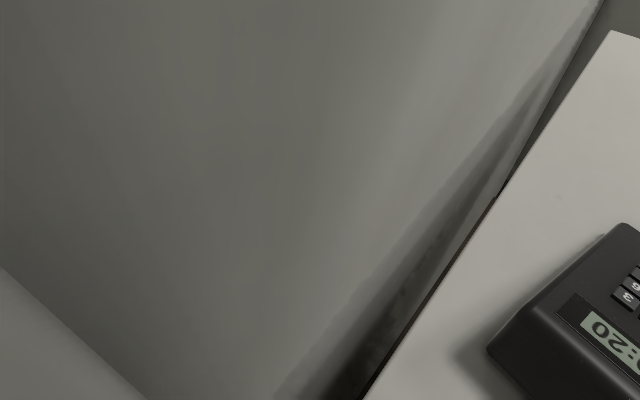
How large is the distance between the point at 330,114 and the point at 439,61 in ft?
0.325

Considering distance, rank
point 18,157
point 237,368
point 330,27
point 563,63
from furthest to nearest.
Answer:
point 563,63 → point 237,368 → point 330,27 → point 18,157

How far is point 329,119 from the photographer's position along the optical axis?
0.148 meters

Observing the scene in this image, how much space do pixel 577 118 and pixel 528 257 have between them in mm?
246

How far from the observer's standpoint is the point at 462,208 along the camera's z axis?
69.4 centimetres

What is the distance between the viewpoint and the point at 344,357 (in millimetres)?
463

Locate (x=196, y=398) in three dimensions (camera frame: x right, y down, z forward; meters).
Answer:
(-0.054, 0.087, 0.178)

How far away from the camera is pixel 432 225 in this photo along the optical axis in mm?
502

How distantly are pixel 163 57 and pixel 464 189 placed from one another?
556mm

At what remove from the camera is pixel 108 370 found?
94 mm

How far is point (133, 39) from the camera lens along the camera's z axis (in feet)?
0.239

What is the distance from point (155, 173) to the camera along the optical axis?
93 mm

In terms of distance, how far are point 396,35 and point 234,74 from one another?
8.5cm

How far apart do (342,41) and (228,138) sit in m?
0.051

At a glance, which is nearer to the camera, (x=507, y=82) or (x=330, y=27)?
(x=330, y=27)

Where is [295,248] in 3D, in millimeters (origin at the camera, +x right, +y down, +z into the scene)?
(-11, 22, 183)

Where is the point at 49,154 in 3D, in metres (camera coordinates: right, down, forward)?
(-0.047, -0.008, 0.071)

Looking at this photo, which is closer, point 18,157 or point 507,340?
point 18,157

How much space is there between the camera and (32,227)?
0.075m

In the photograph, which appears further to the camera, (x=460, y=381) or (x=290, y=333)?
(x=460, y=381)

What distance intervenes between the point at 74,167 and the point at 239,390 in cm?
18.0

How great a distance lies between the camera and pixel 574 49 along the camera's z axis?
94.0 cm

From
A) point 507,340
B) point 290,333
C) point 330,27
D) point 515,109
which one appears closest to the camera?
point 330,27
